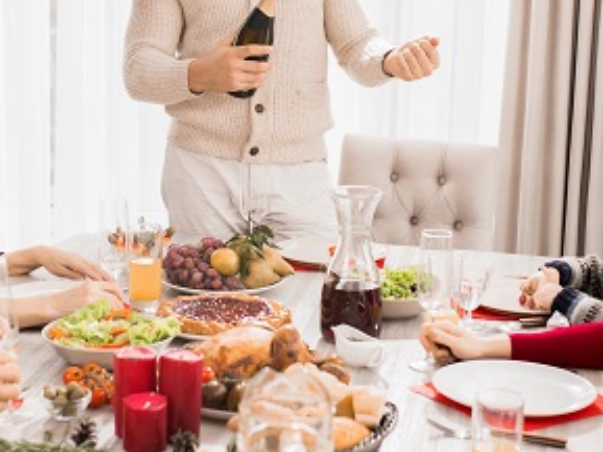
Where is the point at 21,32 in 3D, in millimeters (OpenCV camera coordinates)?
(-933, -648, 4292)

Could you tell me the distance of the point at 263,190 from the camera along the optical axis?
3.05m

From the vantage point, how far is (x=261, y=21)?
2744mm

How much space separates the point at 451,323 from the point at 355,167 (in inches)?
53.5

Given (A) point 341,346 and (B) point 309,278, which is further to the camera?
(B) point 309,278

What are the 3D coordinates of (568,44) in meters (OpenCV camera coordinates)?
(0.75, -0.51, 3.70)

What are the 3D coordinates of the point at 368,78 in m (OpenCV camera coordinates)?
(0.15, -0.34, 3.03)

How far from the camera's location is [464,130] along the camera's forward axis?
3952 mm

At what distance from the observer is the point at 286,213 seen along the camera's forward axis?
121 inches

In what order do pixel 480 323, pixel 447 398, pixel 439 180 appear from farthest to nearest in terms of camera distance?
pixel 439 180 > pixel 480 323 > pixel 447 398

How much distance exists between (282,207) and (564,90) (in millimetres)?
1085

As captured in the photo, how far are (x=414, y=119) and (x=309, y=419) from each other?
9.35 ft

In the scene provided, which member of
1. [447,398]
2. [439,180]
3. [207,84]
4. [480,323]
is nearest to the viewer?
[447,398]

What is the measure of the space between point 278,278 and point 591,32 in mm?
1680

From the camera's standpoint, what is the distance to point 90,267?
2.39m

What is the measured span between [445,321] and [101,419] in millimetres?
615

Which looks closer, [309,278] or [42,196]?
[309,278]

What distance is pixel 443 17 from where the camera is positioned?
153 inches

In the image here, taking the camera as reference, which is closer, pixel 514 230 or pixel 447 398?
pixel 447 398

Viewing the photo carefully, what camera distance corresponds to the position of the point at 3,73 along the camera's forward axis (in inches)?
172

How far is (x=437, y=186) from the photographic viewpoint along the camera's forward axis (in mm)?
3339

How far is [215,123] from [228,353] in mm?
1363

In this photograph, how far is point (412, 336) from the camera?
2173 mm
